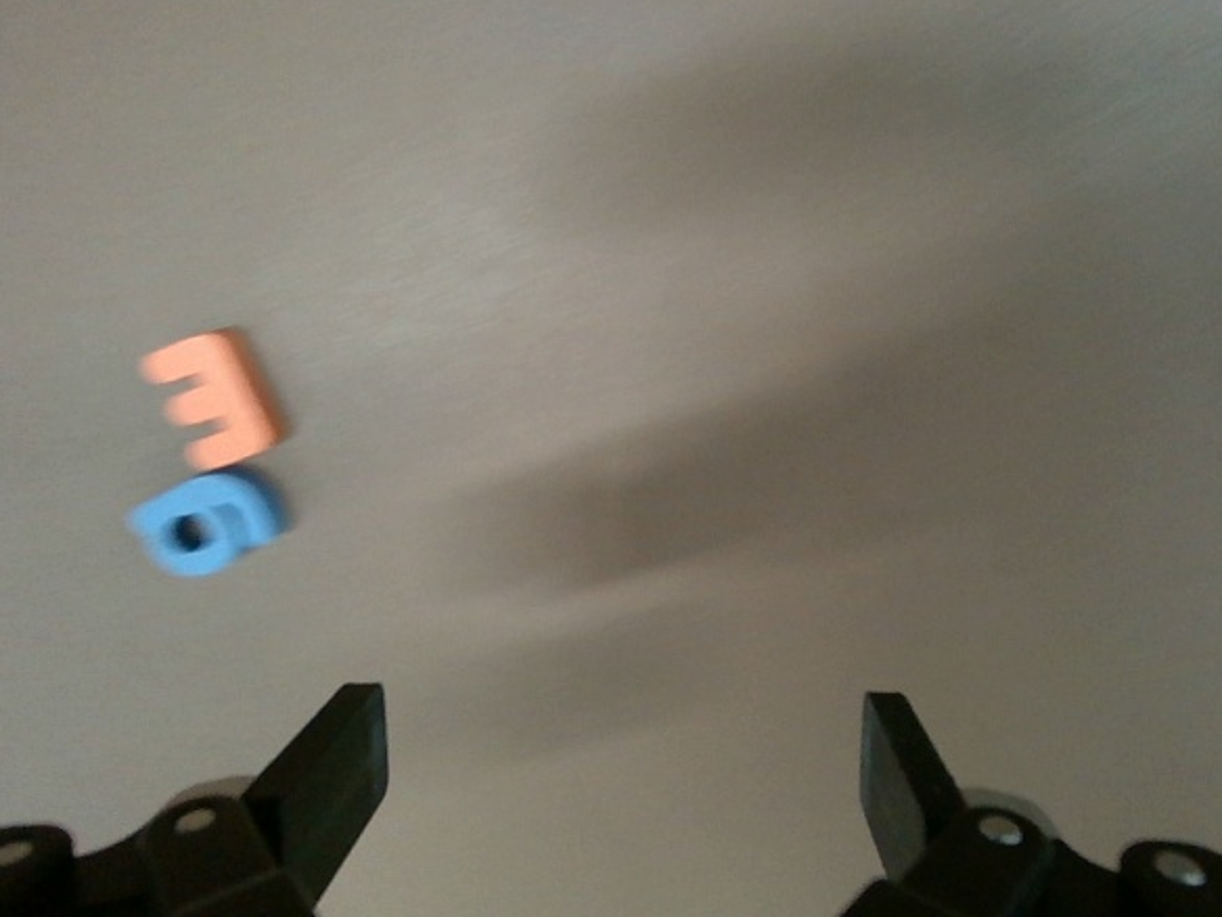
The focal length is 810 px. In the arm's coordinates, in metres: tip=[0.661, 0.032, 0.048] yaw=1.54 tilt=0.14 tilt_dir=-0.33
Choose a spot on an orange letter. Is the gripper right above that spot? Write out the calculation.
Orange letter: at (216, 394)
Where the gripper would land: (645, 614)
Error right in the picture ≈ -0.103 m
Error up in the picture ≈ 0.062 m
Picture right, in the arm's axes = (cos(yaw), sin(yaw)) = (cos(1.54), sin(1.54)) = (0.031, 1.000)
Picture up, in the arm's axes = (-sin(yaw), cos(yaw)) = (-1.000, 0.031)
Move = error right · picture right + error up · picture up = -0.103 · (0.031, 1.000) + 0.062 · (-1.000, 0.031) = (-0.065, -0.101) m
Target = tip + move = (0.661, 0.032) + (-0.065, -0.101) = (0.596, -0.069) m
Distance to move = √((-0.065)² + (-0.101)²) = 0.120 m
Lined up (within 0.02 m)? 0.120 ≥ 0.02, so no
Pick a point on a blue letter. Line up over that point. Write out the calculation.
Blue letter: at (201, 520)
Where the gripper would land: (645, 614)
Error right in the picture ≈ -0.114 m
Error up in the picture ≈ 0.028 m
Picture right, in the arm's axes = (cos(yaw), sin(yaw)) = (cos(1.54), sin(1.54)) = (0.031, 1.000)
Picture up, in the arm's axes = (-sin(yaw), cos(yaw)) = (-1.000, 0.031)
Move = error right · picture right + error up · picture up = -0.114 · (0.031, 1.000) + 0.028 · (-1.000, 0.031) = (-0.032, -0.113) m
Target = tip + move = (0.661, 0.032) + (-0.032, -0.113) = (0.629, -0.081) m
Distance to move = √((-0.032)² + (-0.113)²) = 0.117 m
Lined up before moving (within 0.02 m)? 0.117 ≥ 0.02, so no
